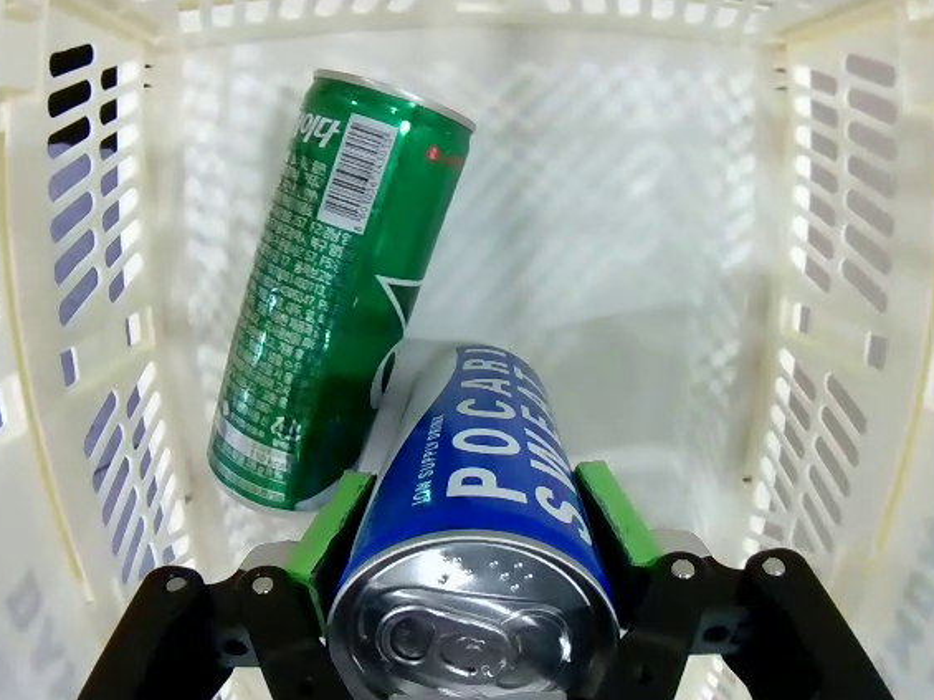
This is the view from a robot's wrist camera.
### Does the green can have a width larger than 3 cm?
Yes.

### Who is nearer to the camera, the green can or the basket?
green can

